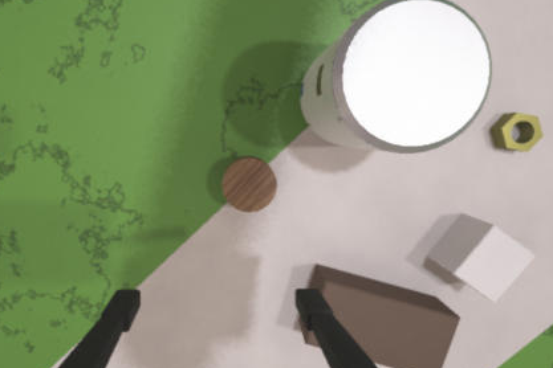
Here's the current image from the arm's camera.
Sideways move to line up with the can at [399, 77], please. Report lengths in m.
Right: 0.084 m.

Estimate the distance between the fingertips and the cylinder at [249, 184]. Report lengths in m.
Approximately 0.119 m.

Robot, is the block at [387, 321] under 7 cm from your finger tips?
No.

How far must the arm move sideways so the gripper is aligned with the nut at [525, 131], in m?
Right: 0.225 m.

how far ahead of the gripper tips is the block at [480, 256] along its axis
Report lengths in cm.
Approximately 8.8 cm.

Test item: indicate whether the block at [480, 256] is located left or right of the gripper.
Right.

